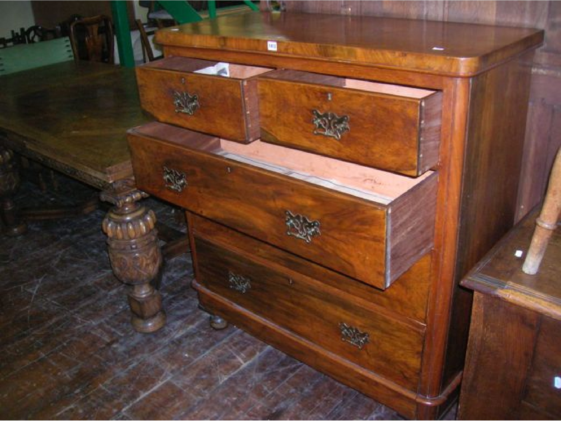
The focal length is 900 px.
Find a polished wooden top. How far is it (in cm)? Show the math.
Position in the image: (360, 40)
Endpoints: (158, 31), (537, 45)
Size in pixels = √((537 - 158)² + (45 - 31)²) = 379 px
Real size ≈ 114.8 cm
Depth = focal length × real size / size in pixels = 900 × 114.8 / 379 = 272.6 cm
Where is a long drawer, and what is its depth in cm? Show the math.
Position in the image: (290, 201)
Endpoints: (131, 149), (431, 243)
Size in pixels = √((431 - 131)² + (243 - 149)²) = 314 px
Real size ≈ 95.5 cm
Depth = focal length × real size / size in pixels = 900 × 95.5 / 314 = 273.7 cm
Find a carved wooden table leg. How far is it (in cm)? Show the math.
Position in the image: (134, 252)
Endpoints: (120, 182), (150, 331)
Size in pixels = √((150 - 120)² + (331 - 182)²) = 152 px
Real size ≈ 58.6 cm
Depth = focal length × real size / size in pixels = 900 × 58.6 / 152 = 347.0 cm
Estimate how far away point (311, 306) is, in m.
3.092
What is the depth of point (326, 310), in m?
3.044
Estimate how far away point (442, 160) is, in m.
2.567
